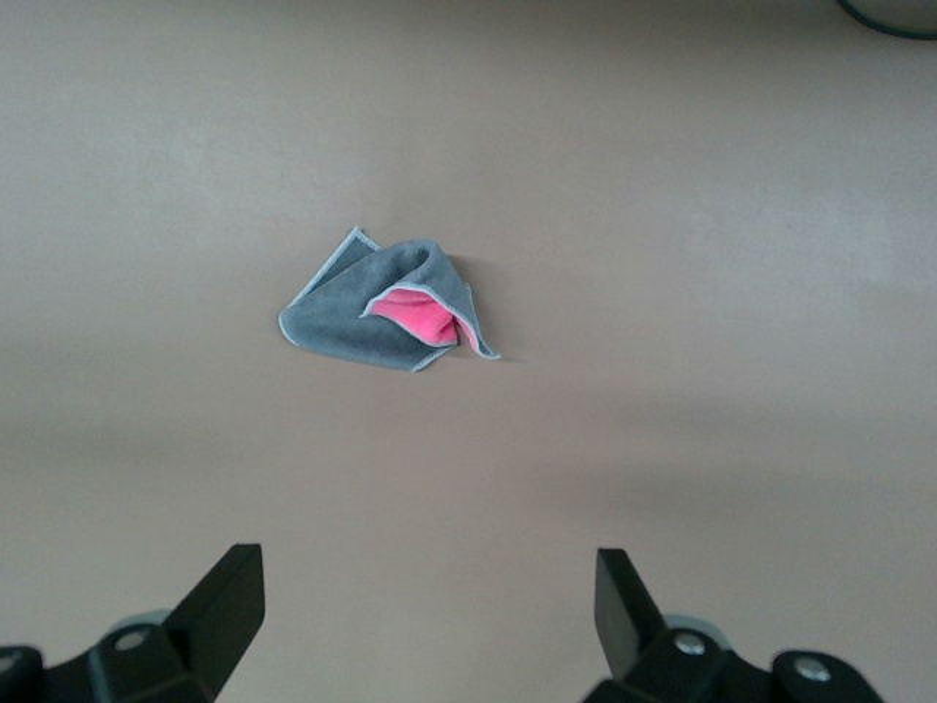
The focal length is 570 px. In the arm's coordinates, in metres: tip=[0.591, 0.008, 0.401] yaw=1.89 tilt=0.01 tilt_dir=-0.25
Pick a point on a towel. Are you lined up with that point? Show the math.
Towel: at (391, 306)
Spot straight below the gripper: (459, 363)
Offset right in the picture ≈ -0.061 m
Offset up in the picture ≈ 0.058 m
Picture right, in the arm's axes = (cos(yaw), sin(yaw)) = (cos(1.89), sin(1.89)) = (-0.314, 0.949)
Picture up, in the arm's axes = (-sin(yaw), cos(yaw)) = (-0.949, -0.314)
Move = offset right × picture right + offset up × picture up = -0.061 × (-0.314, 0.949) + 0.058 × (-0.949, -0.314) = (-0.036, -0.076) m
New position = tip + move = (0.591, 0.008) + (-0.036, -0.076) = (0.555, -0.068) m
Distance to move = √((-0.036)² + (-0.076)²) = 0.084 m
Lined up (within 0.02 m)? 0.084 ≥ 0.02, so no
